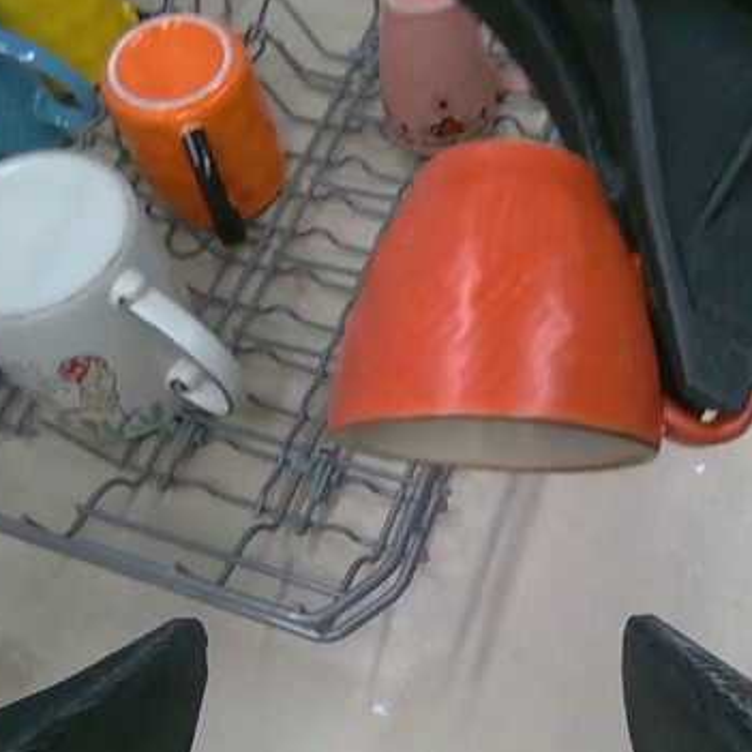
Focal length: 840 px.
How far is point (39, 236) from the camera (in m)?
0.38
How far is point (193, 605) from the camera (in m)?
0.44
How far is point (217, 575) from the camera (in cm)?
44.5
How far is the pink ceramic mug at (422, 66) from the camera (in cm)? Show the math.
True size: about 6.8 cm
Edges: (380, 66), (495, 66)
Apparent size = 495 - 380 = 115 px
Depth = focal length * true size / apparent size = 840 * 6.8 / 115 = 49.7 cm
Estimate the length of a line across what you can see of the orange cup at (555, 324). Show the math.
True size: about 6.1 cm
Edges: (536, 470), (578, 158)
Apparent size = sqrt((578 - 536)^2 + (470 - 158)^2) = 315 px
